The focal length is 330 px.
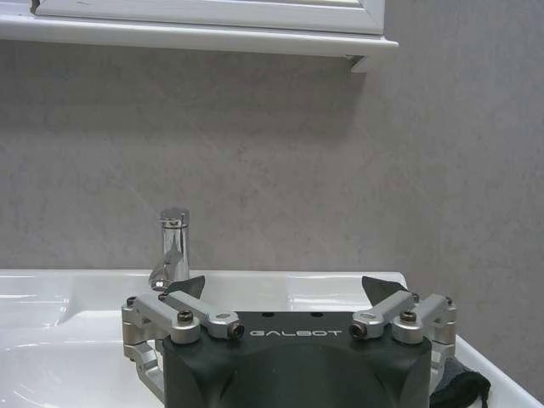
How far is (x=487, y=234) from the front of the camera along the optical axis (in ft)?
2.126

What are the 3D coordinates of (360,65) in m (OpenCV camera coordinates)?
(0.156, -0.235, 0.552)

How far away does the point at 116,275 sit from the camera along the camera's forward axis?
22.83 inches

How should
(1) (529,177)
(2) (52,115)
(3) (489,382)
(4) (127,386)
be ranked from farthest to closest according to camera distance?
(1) (529,177) → (2) (52,115) → (4) (127,386) → (3) (489,382)

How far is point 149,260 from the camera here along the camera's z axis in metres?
0.600

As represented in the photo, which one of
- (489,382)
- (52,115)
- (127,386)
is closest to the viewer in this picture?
(489,382)

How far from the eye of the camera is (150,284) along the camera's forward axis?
42.1cm

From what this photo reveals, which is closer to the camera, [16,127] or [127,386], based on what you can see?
[127,386]

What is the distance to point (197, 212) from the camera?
593 mm

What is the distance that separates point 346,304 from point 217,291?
0.757ft

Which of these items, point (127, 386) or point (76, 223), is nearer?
point (127, 386)

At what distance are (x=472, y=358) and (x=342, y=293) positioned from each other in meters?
0.227

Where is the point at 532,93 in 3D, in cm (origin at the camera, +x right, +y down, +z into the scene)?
(50.0, -21.2, 61.8)

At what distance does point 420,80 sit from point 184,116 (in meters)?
0.427

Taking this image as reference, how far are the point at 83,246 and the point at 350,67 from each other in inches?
22.50

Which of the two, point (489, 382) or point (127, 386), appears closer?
point (489, 382)

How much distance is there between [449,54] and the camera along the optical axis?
594mm

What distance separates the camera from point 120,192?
1.905 feet

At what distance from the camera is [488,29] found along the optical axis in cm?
59.5

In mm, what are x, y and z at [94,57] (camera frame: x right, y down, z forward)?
(-290, -250, 549)

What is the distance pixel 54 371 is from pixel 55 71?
1.558 ft

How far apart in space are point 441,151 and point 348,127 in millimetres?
187

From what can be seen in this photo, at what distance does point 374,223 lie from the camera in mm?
622
